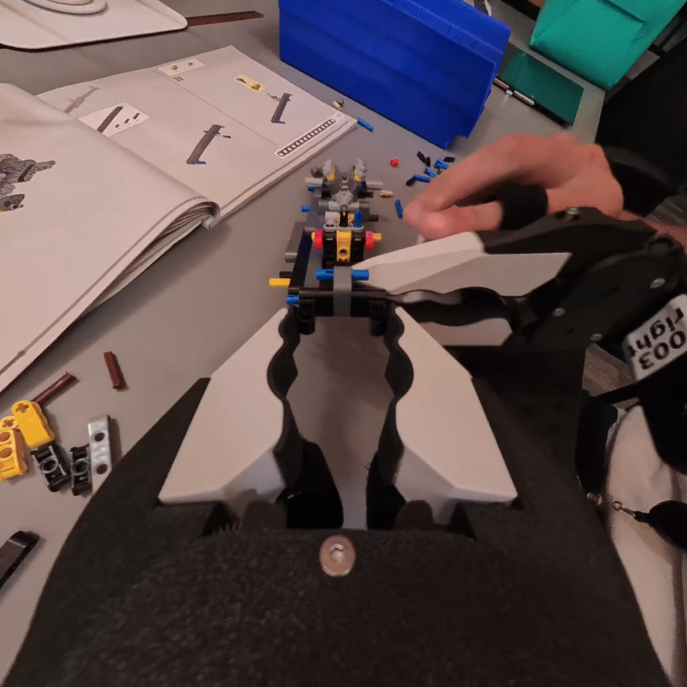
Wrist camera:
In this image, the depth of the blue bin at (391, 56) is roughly 37.1 cm.
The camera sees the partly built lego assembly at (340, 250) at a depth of 16.4 cm.
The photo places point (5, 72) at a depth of 26.6 cm.
